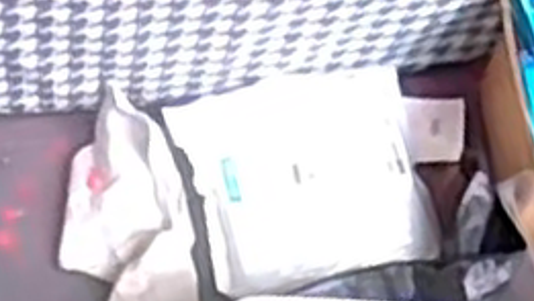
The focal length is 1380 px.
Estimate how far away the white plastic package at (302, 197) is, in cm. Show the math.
Opposite edges: (167, 136), (397, 74)
Real size ≈ 15.8 cm
Size in the image = √((397 − 167)² + (136 − 74)²) = 238 px
Depth = focal length × real size / size in the image = 1380 × 15.8 / 238 = 91.6 cm
